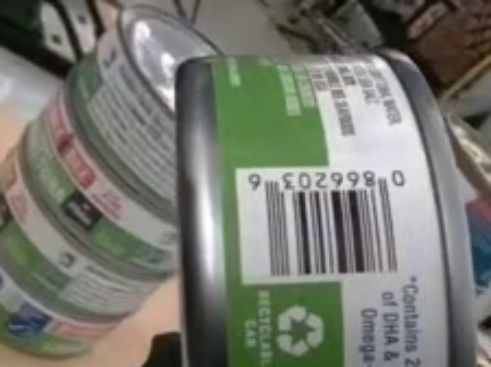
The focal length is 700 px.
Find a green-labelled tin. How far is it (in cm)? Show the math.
Position in the image: (324, 212)
Endpoints: (185, 318), (468, 309)
Apparent span = √((468 - 185)² + (318 - 309)²) = 283 px
True span ≈ 3.5 cm
Depth = focal length · true span / apparent span = 700 · 3.5 / 283 = 8.7 cm
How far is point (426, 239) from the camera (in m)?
0.088
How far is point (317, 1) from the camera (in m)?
4.715
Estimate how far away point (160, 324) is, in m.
0.374
